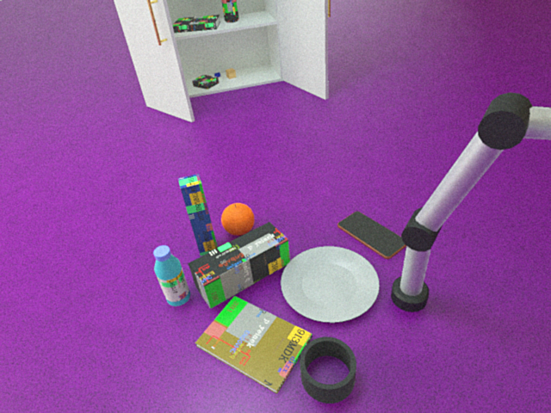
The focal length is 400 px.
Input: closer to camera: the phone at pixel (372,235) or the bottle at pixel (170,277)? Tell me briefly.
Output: The bottle, I think.
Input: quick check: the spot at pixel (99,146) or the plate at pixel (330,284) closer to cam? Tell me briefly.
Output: The plate at pixel (330,284) is nearer the lens.
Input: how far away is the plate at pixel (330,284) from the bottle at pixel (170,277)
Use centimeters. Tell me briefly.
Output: Roughly 32.3 cm in a straight line.
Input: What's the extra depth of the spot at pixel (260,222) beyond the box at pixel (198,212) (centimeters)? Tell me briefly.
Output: Looks like 15.0 cm.
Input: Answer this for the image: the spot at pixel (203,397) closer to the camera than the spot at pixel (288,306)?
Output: yes
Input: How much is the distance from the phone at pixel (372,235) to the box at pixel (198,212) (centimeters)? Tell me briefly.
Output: Looks like 40.0 cm.
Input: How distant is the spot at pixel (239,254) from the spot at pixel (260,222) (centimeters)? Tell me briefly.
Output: ~20.0 cm
